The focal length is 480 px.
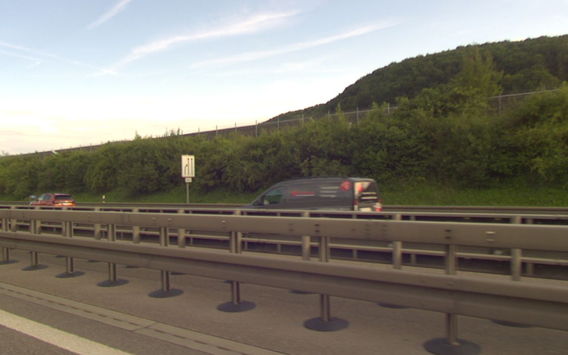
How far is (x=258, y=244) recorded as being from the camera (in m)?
7.68

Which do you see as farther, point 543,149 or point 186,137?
point 186,137

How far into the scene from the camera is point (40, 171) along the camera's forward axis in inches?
2239

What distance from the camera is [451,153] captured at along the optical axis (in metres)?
29.9

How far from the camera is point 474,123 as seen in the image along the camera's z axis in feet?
93.5

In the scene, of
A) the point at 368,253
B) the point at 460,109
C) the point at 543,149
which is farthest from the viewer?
the point at 460,109

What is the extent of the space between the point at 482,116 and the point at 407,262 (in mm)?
27213

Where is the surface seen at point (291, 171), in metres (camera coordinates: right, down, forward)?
(0.50, -0.39, 33.33)

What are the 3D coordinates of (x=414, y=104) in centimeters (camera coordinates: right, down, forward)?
(858, -470, 3287)

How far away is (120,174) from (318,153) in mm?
20003

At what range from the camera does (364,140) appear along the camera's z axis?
3187cm

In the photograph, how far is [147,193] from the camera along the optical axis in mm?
43952

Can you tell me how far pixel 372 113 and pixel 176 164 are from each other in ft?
56.4

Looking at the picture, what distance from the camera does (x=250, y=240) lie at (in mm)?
7592

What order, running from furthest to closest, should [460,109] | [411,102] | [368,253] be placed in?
1. [411,102]
2. [460,109]
3. [368,253]

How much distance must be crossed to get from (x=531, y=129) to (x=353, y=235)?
2431 cm

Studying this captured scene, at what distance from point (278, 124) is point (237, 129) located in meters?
4.98

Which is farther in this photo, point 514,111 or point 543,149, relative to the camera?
point 514,111

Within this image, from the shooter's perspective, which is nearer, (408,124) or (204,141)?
(408,124)

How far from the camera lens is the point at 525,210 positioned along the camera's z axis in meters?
5.46

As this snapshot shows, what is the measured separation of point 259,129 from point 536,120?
24.6m

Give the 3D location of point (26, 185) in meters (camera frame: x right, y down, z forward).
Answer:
(-31.70, 1.01, 57.26)

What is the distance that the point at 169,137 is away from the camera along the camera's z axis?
47764 mm
